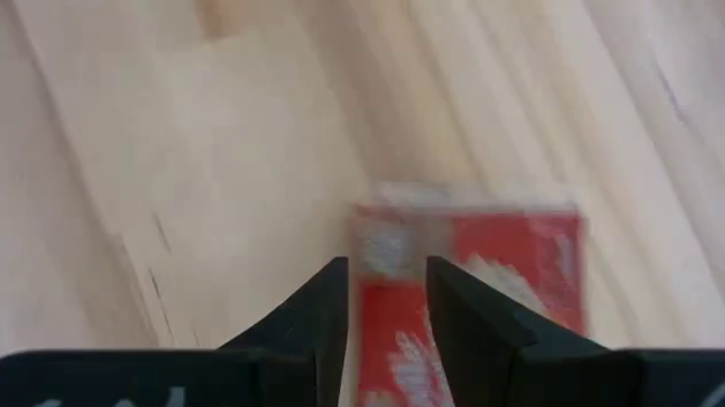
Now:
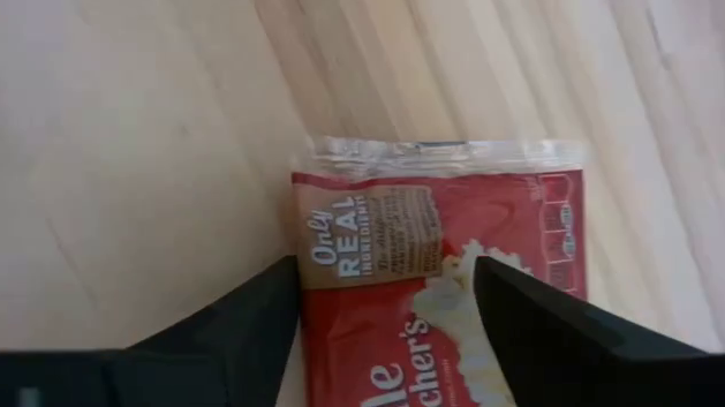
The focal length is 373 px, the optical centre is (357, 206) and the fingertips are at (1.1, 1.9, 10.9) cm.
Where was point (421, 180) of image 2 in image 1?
[439, 209]
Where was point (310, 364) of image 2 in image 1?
[364, 337]
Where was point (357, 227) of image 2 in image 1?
[395, 242]
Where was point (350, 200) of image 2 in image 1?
[392, 224]
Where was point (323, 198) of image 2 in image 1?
[374, 224]
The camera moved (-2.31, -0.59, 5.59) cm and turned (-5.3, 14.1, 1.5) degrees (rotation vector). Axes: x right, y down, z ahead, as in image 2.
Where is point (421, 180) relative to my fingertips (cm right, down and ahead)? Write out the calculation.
In image 1: (439, 209)
Lens distortion: small
Corrected for the turn = (439, 209) rotated by (5.3, -14.1, -1.5) degrees = (346, 174)
Parallax in x = 346 - 421 = -75 px
Pixels from centre = 346 - 357 = -11 px
Depth = (focal length * move right - pixels from centre * move ahead) / parallax = (373 * (-2.31) - (-11) * 5.59) / (-75) = (-861.63 - (-61.49)) / (-75) = -800.14 / (-75) = 10.7 cm
Right of the camera = (x - centre x) * depth / focal length = (421 - 357) * 10.7 / 373 = 1.8 cm
Down from the camera = (y - centre y) * depth / focal length = (180 - 206) * 10.7 / 373 = -0.7 cm
From the fingertips = (right, down, depth) - fingertips = (1.8, -0.7, 10.7) - (1.1, 1.9, 10.9) = (0.7, -2.6, -0.2) cm
Is that point where the fingertips would close? no
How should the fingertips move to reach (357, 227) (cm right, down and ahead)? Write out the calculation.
In image 1: (395, 242)
Lens distortion: small
Corrected for the turn = (395, 242) rotated by (5.3, -14.1, -1.5) degrees = (303, 208)
Parallax in x = 303 - 357 = -54 px
Pixels from centre = 303 - 357 = -54 px
Depth = (focal length * move right - pixels from centre * move ahead) / parallax = (373 * (-2.31) - (-54) * 5.59) / (-54) = (-861.63 - (-301.86)) / (-54) = -559.77 / (-54) = 10.4 cm
Right of the camera = (x - centre x) * depth / focal length = (357 - 357) * 10.4 / 373 = 0.0 cm
Down from the camera = (y - centre y) * depth / focal length = (227 - 206) * 10.4 / 373 = 0.6 cm
From the fingertips = (right, down, depth) - fingertips = (0.0, 0.6, 10.4) - (1.1, 1.9, 10.9) = (-1.1, -1.3, -0.5) cm
Is that point where the fingertips would close? maybe
